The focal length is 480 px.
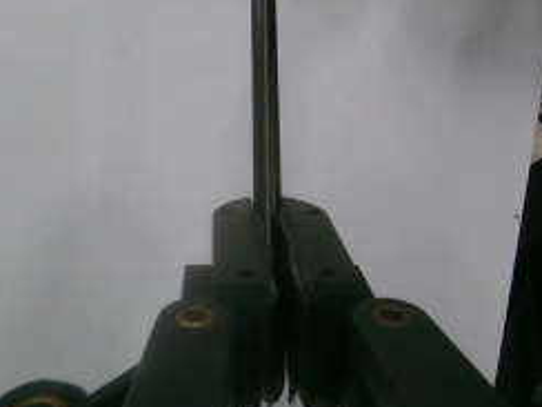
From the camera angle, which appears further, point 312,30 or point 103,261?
point 312,30

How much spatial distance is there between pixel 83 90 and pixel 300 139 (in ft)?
0.288

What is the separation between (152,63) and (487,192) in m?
0.149

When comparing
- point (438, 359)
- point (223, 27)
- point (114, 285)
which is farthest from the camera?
point (223, 27)

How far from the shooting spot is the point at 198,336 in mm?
68

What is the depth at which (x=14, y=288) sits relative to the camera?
5.49 inches

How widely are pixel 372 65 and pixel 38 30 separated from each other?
14.7 centimetres

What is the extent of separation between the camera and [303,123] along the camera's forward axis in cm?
20.2

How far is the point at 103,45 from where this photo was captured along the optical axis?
0.192 m

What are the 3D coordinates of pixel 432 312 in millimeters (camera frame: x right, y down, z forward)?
(56, 39, 177)

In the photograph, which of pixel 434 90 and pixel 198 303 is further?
pixel 434 90

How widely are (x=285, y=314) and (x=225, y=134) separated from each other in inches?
4.39

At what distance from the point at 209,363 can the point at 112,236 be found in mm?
104

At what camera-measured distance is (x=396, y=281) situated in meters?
0.179

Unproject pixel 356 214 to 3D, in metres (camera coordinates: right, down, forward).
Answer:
(0.032, 0.004, 0.188)

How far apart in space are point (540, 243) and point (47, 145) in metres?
0.262

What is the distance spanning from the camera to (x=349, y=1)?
0.816 ft

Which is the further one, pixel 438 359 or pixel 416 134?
pixel 416 134

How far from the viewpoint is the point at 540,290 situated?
26.6 centimetres

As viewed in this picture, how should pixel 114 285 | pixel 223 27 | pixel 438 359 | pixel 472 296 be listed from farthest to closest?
pixel 223 27 → pixel 472 296 → pixel 114 285 → pixel 438 359

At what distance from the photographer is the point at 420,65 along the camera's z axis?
239 millimetres

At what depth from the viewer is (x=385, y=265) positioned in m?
0.181

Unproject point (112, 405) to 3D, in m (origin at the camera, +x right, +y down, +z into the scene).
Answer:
(-0.022, 0.028, 0.064)
